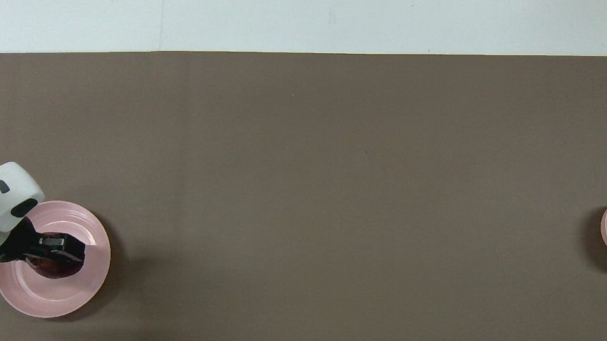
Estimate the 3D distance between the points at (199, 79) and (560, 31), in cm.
69.7
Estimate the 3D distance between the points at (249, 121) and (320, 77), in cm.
15.7
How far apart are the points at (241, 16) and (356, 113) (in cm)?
29.3
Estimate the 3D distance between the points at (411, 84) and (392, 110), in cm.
6.4
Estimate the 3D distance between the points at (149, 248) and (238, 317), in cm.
20.0
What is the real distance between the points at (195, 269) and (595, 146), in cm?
75.7
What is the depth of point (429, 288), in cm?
87.0
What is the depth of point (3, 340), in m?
0.85
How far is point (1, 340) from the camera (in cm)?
84.9
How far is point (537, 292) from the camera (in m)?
0.88
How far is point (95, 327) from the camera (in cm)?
84.9
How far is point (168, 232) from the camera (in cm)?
88.0
